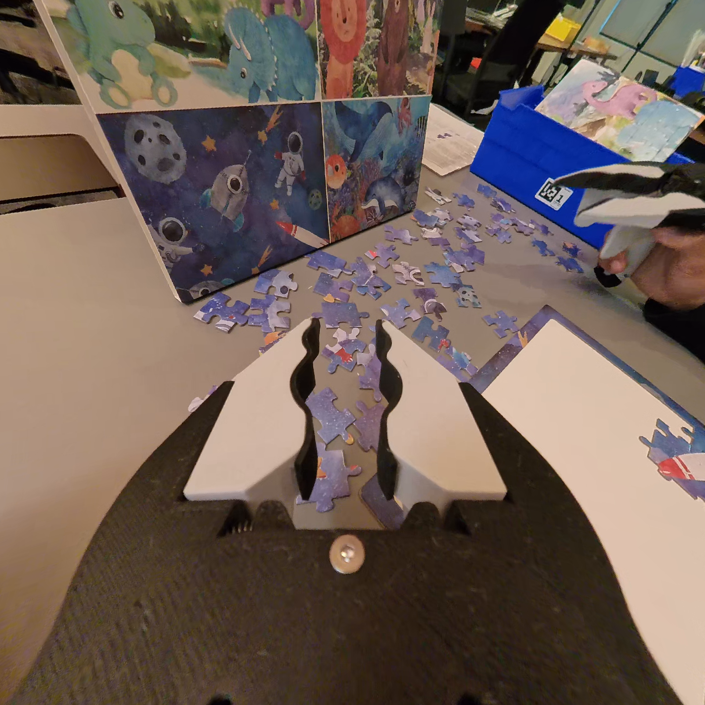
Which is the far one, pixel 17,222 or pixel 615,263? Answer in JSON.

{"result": "pixel 615,263"}

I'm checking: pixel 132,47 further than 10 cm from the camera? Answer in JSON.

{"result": true}

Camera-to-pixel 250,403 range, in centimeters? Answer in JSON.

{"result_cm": 8.6}

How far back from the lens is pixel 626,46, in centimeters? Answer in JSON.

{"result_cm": 424.8}

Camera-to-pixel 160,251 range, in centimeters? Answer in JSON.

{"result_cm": 19.0}

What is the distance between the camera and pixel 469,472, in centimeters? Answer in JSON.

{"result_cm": 6.8}

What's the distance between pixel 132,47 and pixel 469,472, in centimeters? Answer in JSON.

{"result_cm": 23.2}

